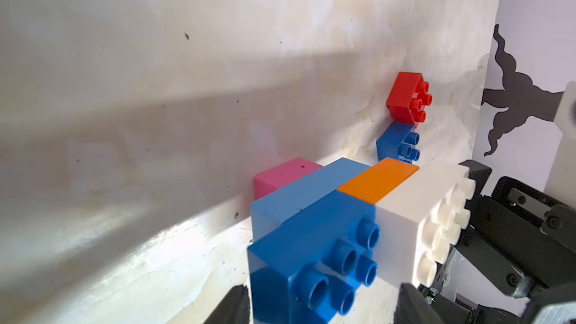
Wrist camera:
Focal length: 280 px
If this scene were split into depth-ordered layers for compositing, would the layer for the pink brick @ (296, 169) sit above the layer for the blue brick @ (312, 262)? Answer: no
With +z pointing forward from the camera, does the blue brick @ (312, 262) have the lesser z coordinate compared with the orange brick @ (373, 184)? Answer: yes
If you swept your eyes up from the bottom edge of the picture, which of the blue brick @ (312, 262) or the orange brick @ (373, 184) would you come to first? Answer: the blue brick
